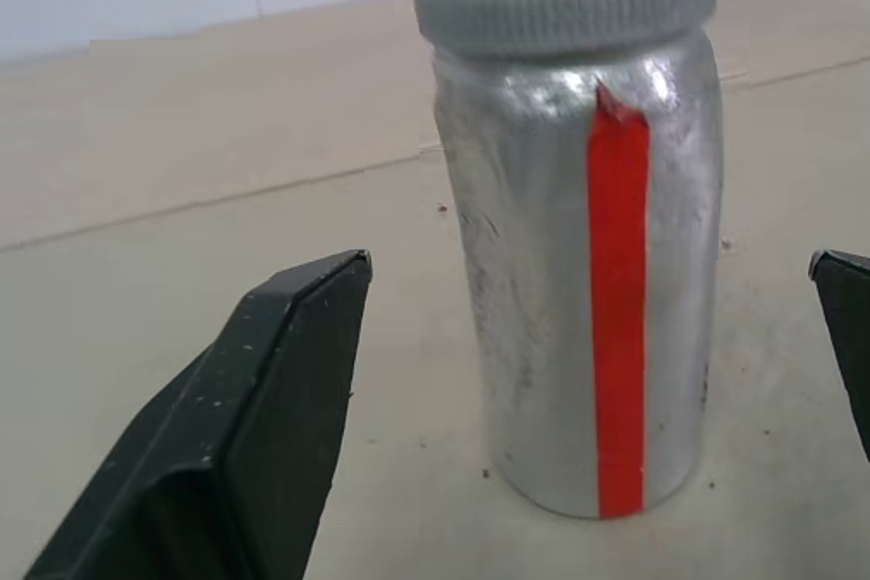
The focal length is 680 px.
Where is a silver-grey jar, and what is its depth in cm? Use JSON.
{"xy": [576, 107], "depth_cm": 9.7}
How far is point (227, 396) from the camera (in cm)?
6.3
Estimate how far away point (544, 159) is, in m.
0.10
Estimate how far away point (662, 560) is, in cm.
13.2
